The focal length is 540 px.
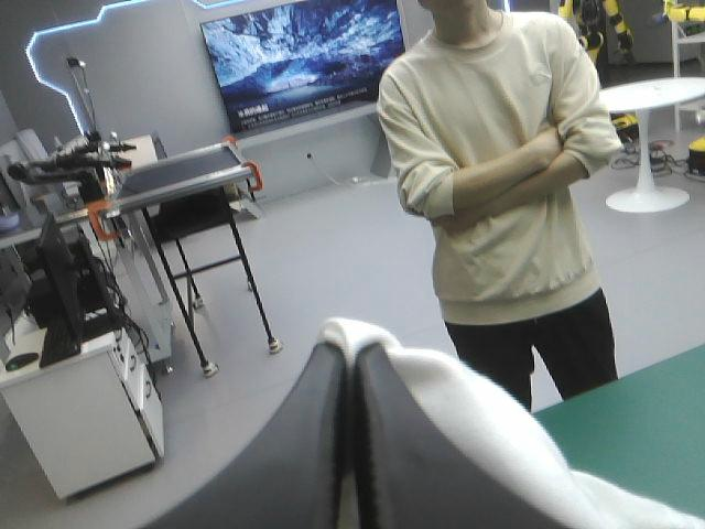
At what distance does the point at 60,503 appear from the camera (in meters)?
2.306

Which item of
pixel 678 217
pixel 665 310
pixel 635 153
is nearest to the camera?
pixel 665 310

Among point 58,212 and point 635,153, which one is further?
point 635,153

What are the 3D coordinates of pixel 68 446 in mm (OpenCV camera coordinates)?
(-1119, 841, 2207)

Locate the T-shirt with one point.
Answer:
(484, 430)

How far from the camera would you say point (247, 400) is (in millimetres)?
2686

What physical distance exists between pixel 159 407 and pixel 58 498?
54.0 centimetres

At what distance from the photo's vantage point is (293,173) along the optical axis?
561.0 cm

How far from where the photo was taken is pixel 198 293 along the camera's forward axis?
13.349 ft

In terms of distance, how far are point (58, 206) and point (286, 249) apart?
6.292 ft

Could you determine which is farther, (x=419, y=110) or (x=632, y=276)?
(x=632, y=276)

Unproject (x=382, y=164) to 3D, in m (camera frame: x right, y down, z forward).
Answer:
(0.359, -0.753, 5.635)

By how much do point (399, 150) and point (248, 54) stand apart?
4191 mm

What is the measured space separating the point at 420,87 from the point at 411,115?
0.057 m

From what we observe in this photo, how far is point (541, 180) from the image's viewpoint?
112.8 cm

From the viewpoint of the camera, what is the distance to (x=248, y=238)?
5.017m

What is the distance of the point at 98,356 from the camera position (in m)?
2.142

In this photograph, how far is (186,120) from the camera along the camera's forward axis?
507.5 cm
